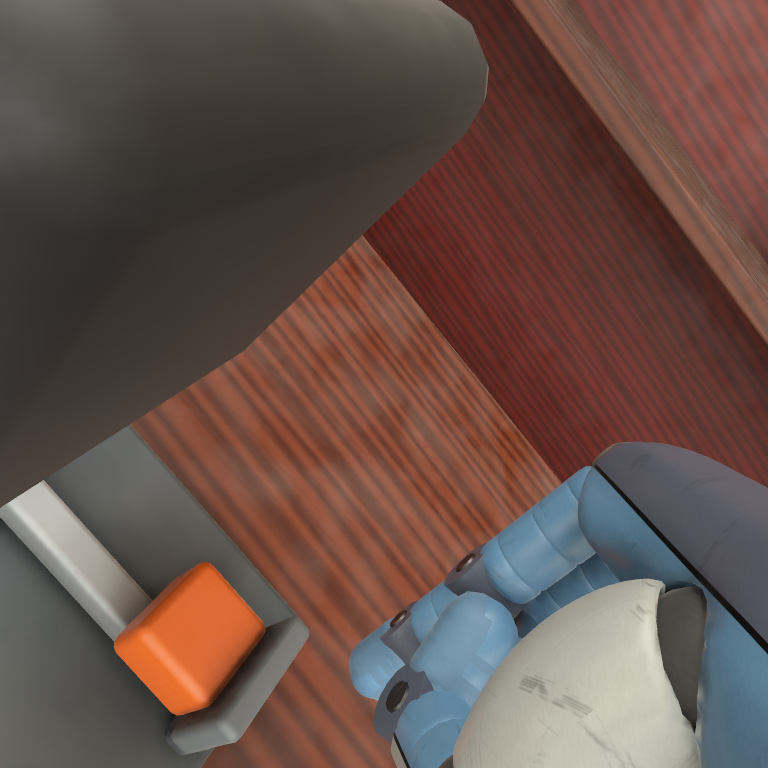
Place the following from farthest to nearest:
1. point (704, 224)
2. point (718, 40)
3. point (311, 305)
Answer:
point (718, 40) > point (704, 224) > point (311, 305)

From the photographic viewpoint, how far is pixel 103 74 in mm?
52

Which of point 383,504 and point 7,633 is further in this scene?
point 383,504

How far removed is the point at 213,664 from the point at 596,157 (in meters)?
1.178

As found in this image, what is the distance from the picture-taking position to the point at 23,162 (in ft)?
0.169

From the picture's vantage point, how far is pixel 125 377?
114mm

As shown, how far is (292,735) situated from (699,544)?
0.279 metres

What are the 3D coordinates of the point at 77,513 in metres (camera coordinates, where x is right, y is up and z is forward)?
(-0.119, -0.050, 0.235)

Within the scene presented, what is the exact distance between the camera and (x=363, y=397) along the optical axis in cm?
45.5

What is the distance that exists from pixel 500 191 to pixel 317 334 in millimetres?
921

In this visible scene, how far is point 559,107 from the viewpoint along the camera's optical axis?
1.138 metres

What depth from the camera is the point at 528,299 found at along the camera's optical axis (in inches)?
52.20

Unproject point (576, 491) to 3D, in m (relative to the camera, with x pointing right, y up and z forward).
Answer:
(0.037, -0.021, 0.118)

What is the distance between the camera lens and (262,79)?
0.069m

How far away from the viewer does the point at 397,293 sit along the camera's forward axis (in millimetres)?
560

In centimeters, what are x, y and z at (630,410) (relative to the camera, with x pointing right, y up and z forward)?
(54.5, -5.9, 133.8)

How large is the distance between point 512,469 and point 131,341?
48.5 centimetres

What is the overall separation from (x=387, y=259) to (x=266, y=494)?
1135mm

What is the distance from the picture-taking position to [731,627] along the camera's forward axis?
63 millimetres

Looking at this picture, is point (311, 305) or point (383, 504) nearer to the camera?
point (383, 504)

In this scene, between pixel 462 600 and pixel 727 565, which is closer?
pixel 727 565

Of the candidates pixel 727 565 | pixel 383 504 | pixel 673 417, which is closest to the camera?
pixel 727 565

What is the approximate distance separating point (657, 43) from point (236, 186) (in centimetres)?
121.2
